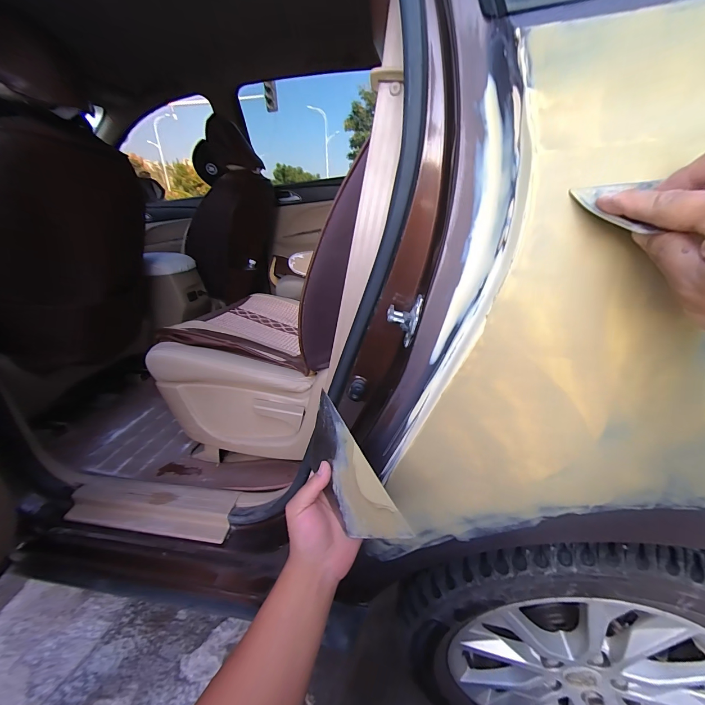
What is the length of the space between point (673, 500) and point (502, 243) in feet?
1.019

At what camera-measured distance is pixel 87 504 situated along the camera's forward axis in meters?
0.786

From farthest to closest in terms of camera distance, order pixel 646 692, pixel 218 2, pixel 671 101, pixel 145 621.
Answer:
pixel 218 2 > pixel 145 621 > pixel 646 692 > pixel 671 101

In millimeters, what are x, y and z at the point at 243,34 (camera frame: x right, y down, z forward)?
(-544, -1583, 1590)

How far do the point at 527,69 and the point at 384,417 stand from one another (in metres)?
0.364

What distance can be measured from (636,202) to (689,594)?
1.663 feet

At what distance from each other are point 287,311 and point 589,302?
888 millimetres

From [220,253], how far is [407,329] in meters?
1.298

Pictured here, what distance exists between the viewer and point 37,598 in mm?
997

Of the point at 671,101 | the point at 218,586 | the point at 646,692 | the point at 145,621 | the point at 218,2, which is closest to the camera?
the point at 671,101

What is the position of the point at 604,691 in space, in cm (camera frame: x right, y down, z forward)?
(42.5, 57.2, 54.0)

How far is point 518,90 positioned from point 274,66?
81.21 inches

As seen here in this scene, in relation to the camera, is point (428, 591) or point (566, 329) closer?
point (566, 329)

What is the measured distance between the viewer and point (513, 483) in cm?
35.0

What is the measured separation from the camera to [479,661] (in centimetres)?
60.1

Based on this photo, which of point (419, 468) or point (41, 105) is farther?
point (41, 105)

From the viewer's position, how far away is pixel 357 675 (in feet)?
2.583

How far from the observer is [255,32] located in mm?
1626

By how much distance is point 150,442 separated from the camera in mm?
1032

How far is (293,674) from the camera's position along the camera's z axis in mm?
309

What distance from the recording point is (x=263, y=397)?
0.707 m

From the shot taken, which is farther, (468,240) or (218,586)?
(218,586)

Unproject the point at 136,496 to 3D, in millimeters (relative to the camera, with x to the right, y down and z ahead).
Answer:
(-538, 358, 797)
